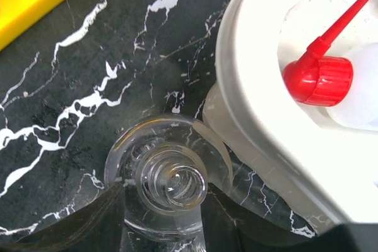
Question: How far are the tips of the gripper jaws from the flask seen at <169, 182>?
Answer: 14 mm

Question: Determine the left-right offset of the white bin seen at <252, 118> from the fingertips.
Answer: 29 mm to the right

